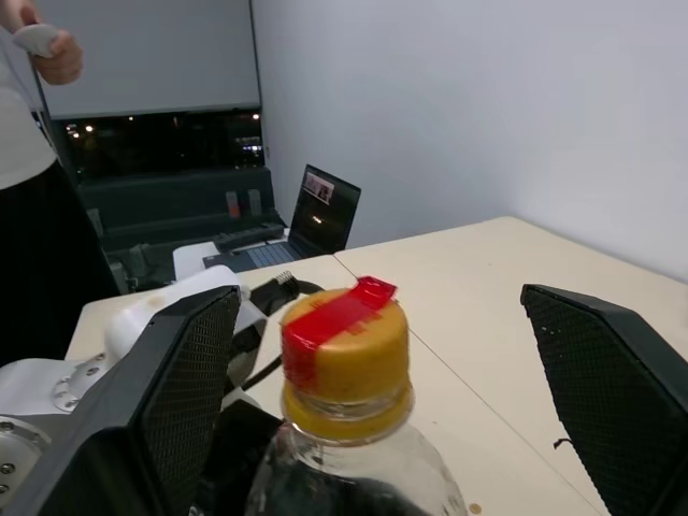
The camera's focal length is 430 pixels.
Question: Quick one: depth of point 402,346? Answer in mm.
Answer: around 90 millimeters

Question: How far does the yellow cap lie from the point of view of this shot? Answer in mm.
Answer: around 84 millimeters

